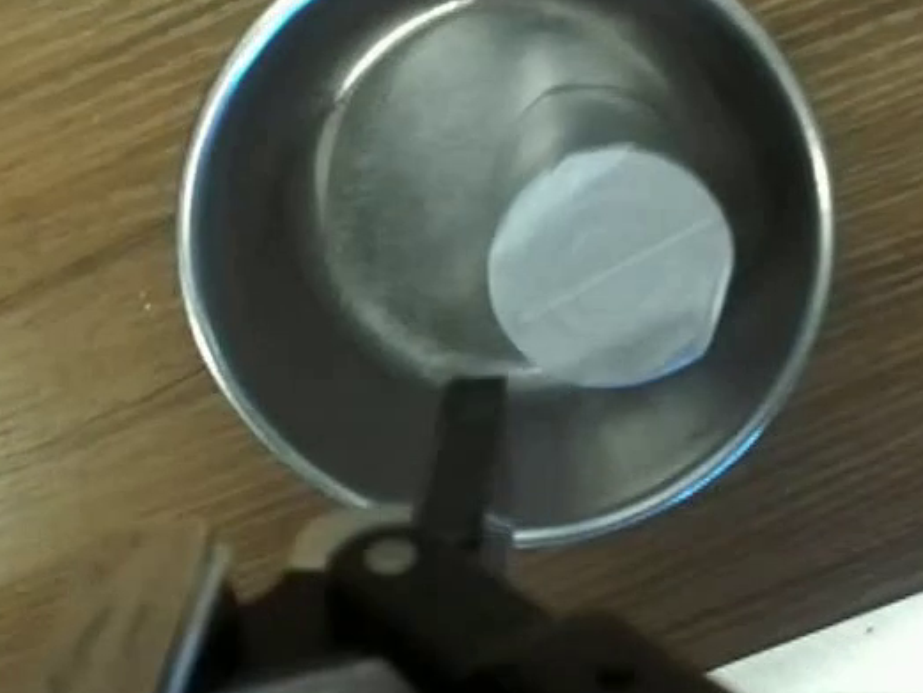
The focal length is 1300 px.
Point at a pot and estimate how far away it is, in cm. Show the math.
Position in the image: (259, 234)
Edges: (190, 144), (827, 299)
Apparent span = √((827 − 190)² + (299 − 144)²) = 656 px
Real span ≈ 13.1 cm
Distance from the camera = focal length × real span / apparent span = 1300 × 13.1 / 656 = 26.0 cm
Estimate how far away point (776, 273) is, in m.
0.27
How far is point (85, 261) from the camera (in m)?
0.28
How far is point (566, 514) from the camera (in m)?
0.27
